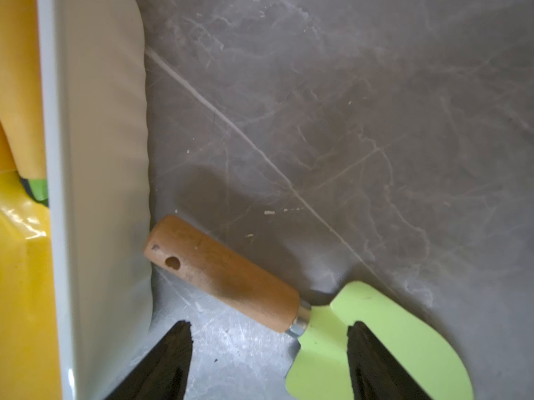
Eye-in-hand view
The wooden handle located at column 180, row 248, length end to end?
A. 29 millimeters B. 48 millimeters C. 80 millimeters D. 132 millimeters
C. 80 millimeters

